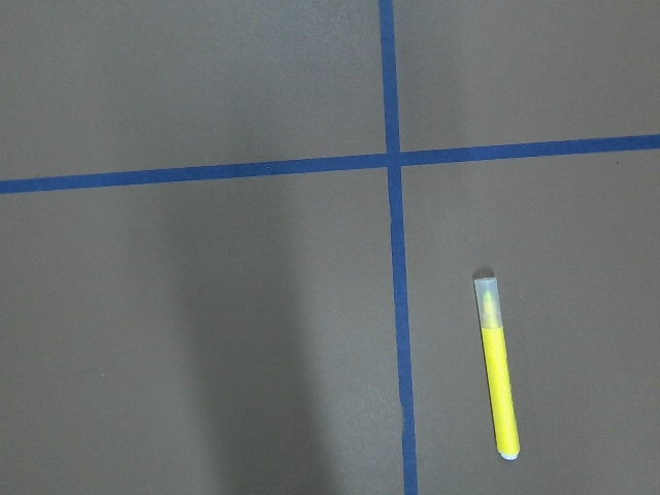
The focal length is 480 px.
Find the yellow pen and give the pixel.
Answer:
(496, 366)

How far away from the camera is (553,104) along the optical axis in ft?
1.123

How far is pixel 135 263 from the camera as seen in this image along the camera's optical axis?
1.189 ft

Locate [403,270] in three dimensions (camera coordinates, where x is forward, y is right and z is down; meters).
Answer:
(0.353, 0.055, 0.019)

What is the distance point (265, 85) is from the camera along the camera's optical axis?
1.150 ft

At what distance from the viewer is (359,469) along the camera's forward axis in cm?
36.3

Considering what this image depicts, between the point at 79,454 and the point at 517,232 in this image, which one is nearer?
the point at 517,232

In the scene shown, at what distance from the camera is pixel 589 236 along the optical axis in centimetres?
34.7

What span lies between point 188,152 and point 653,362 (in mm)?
378

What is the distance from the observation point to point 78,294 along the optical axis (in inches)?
14.39

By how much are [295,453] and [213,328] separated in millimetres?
114

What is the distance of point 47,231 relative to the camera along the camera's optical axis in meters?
0.364

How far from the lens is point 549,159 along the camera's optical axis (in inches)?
13.57

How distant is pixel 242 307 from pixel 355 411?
11.6cm

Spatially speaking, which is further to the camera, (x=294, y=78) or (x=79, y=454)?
(x=79, y=454)

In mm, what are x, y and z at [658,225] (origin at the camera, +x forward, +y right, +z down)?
(344, 238, -15)

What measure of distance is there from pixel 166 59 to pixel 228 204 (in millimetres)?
117
